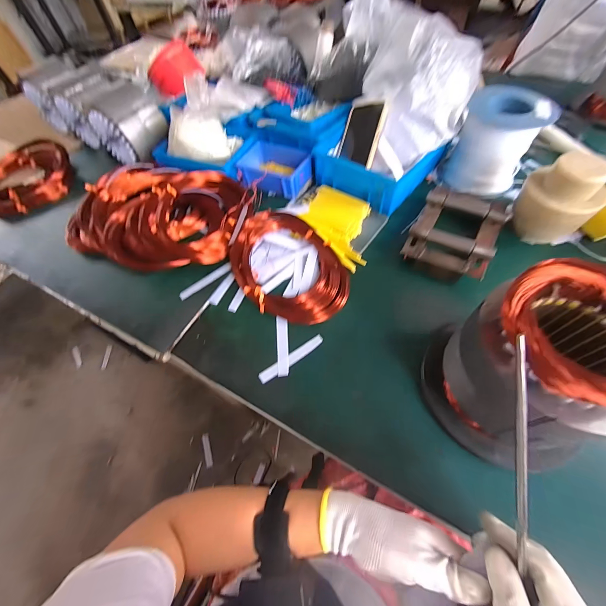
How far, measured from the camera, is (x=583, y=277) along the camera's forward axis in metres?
0.273

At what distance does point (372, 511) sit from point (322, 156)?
58.4 cm

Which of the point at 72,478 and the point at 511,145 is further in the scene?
the point at 72,478

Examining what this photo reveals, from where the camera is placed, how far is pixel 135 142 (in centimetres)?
63.3

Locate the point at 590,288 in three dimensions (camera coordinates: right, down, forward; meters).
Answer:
(0.272, -0.014, 0.272)

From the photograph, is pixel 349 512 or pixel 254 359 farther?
pixel 254 359

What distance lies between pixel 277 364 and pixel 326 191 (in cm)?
37.2

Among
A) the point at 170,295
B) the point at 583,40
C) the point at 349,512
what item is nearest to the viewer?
the point at 349,512

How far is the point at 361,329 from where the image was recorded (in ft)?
1.509

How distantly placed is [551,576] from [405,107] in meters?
0.614

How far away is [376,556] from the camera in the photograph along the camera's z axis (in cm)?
26.2

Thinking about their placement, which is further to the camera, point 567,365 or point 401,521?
point 401,521

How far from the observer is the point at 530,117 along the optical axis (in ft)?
1.644

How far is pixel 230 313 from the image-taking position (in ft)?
1.592

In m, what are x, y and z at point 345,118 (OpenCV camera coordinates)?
(0.092, -0.394, 0.614)

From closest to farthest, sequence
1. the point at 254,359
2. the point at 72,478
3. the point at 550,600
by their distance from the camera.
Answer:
the point at 550,600, the point at 254,359, the point at 72,478

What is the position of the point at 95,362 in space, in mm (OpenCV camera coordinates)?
(-982, 283, 1359)

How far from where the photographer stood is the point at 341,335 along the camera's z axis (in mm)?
453

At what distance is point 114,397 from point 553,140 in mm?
1783

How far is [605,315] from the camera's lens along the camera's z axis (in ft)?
0.903

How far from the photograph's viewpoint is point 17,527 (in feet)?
3.281

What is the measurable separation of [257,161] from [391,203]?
312 mm

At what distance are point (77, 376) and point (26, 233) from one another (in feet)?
3.037
